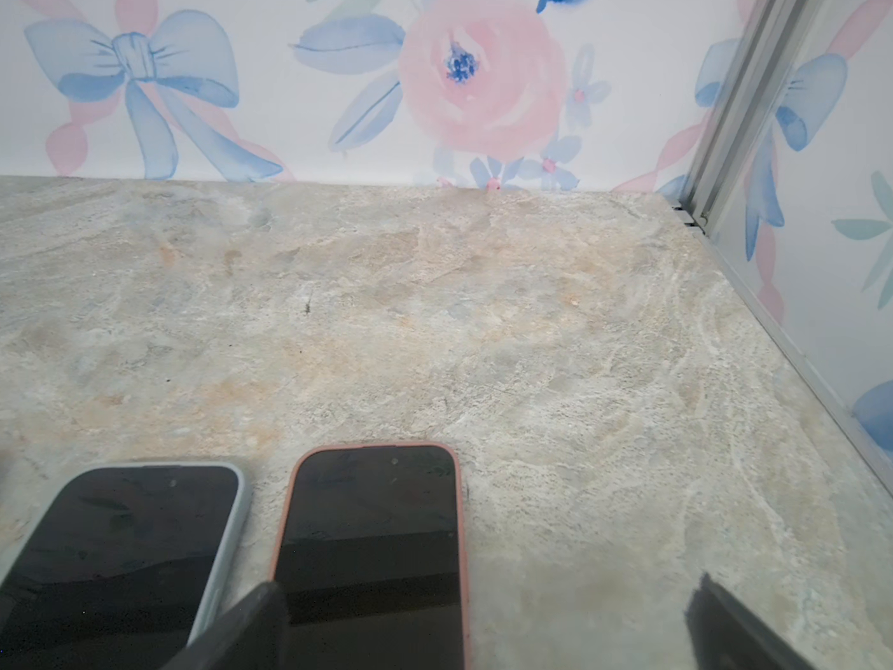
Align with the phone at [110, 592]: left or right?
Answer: Left
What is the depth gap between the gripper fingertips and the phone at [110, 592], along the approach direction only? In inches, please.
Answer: Approx. 1.7 inches
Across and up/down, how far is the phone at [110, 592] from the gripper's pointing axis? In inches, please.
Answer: 5.3 inches to the left; 2.0 inches down
